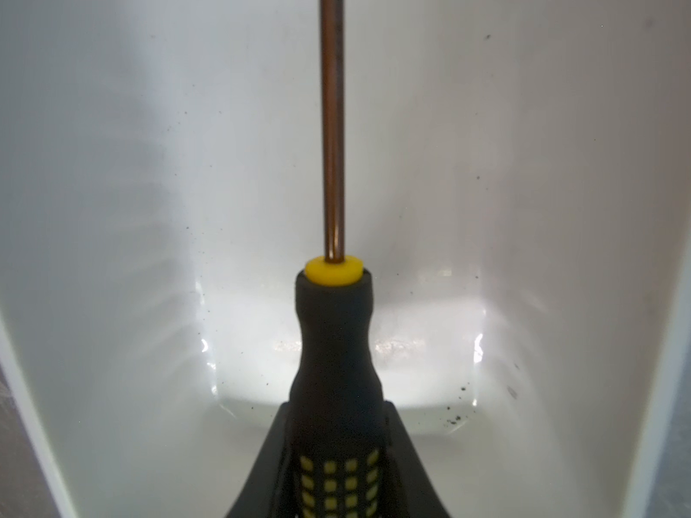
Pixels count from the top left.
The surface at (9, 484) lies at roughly 19.8cm from the camera.
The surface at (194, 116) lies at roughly 11.9cm from the camera.
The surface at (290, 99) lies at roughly 11.4cm from the camera.
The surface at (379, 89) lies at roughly 11.0cm from the camera.
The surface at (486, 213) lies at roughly 11.6cm from the camera.
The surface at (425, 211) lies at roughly 12.0cm from the camera.
